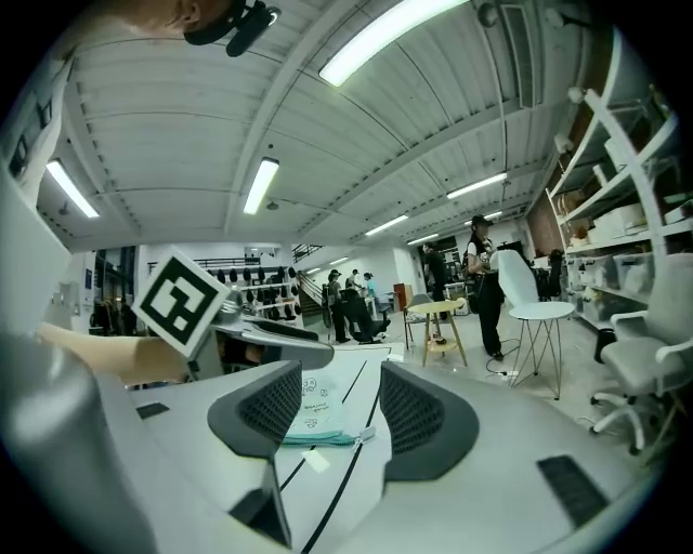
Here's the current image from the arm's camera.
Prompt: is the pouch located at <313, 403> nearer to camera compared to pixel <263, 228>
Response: yes

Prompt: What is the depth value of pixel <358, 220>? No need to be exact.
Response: 13 feet

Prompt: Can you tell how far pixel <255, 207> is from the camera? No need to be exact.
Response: 7 feet

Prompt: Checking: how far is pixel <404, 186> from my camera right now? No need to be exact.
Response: 9 feet

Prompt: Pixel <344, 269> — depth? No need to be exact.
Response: 17 feet

